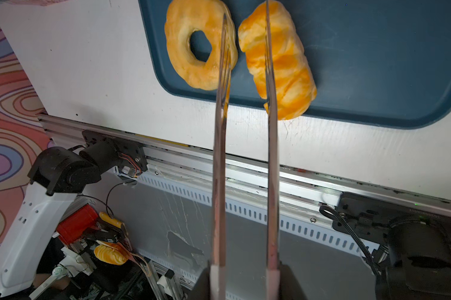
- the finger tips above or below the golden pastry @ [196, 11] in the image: below
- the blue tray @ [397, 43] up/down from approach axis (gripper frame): 0.099m up
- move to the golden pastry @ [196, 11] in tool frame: 0.058m to the left, 0.132m up and 0.222m forward
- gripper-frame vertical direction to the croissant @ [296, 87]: up
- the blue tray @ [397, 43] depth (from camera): 0.199m
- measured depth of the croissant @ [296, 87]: 0.216m
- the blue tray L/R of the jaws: right
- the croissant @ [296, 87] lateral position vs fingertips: 0.054m to the right
